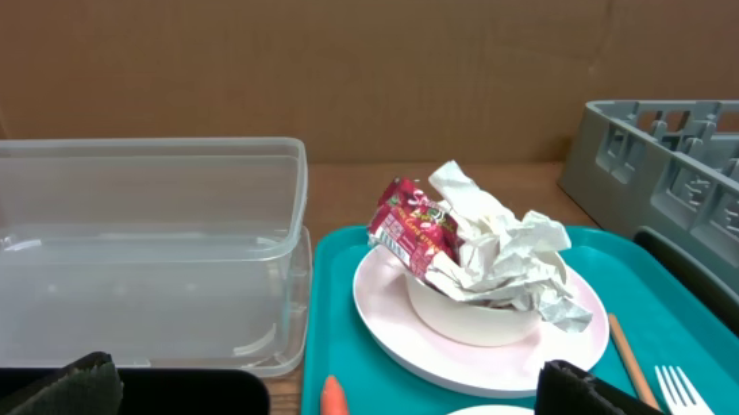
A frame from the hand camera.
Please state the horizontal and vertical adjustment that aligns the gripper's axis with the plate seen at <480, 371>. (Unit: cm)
Right by 10.0 cm / down by 14.4 cm.
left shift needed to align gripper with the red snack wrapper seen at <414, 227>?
No.
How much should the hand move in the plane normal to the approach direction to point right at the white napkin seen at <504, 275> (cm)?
Right by 10.5 cm / down by 7.2 cm.
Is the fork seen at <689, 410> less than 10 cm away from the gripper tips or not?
No.
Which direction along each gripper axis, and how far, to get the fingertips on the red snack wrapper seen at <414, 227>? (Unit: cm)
Right by 6.3 cm / down by 7.5 cm / forward by 22.0 cm.
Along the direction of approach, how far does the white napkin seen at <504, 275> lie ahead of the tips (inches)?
About 5.9 in.
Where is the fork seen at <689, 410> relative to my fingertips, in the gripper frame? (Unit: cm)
Right by 22.0 cm / down by 14.7 cm / forward by 11.7 cm.
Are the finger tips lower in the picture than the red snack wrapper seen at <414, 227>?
Yes.
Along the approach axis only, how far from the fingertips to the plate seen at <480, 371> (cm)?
About 14.7 cm.
